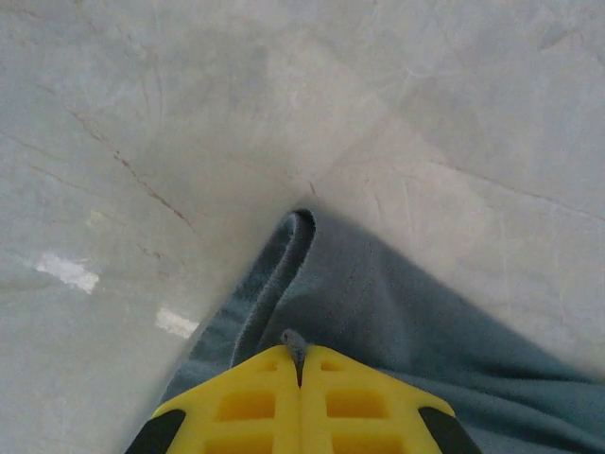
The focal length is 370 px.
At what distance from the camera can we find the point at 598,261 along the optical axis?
0.505 ft

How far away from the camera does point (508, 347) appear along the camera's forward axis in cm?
15.7

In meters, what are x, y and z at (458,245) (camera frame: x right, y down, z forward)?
(0.059, 0.006, 0.135)

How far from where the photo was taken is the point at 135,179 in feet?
0.34

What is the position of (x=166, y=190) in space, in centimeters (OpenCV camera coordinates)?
(-3.7, -1.1, 10.6)

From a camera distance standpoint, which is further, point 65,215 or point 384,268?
point 384,268

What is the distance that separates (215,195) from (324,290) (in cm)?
4.6

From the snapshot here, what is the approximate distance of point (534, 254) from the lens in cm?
14.5

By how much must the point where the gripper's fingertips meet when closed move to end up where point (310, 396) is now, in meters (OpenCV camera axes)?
(0.002, -0.005, -0.026)

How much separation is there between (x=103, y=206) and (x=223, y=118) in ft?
0.14

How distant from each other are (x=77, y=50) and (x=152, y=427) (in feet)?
0.28

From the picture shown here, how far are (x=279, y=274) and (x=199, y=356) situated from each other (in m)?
0.04

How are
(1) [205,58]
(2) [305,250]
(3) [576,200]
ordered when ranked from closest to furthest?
(1) [205,58], (2) [305,250], (3) [576,200]

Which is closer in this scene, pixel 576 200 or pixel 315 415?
pixel 315 415

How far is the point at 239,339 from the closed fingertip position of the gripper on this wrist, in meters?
0.03

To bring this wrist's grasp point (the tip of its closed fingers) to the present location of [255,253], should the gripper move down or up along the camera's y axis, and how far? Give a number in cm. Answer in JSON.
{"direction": "up", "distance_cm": 2.7}

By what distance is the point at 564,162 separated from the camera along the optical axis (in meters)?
0.13

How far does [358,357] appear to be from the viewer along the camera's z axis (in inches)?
5.29

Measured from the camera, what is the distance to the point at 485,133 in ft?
0.40

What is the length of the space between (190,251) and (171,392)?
5.3cm

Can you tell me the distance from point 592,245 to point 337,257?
11.1 centimetres

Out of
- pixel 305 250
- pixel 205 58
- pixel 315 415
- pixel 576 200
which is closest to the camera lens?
pixel 315 415

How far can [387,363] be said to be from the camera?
5.55 inches

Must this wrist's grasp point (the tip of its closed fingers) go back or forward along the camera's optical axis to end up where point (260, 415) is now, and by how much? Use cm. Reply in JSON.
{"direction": "back", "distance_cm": 2.1}

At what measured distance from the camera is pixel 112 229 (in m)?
0.11

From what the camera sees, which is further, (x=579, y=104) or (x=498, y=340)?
(x=498, y=340)

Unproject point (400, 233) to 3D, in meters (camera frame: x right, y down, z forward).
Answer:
(0.035, 0.002, 0.128)
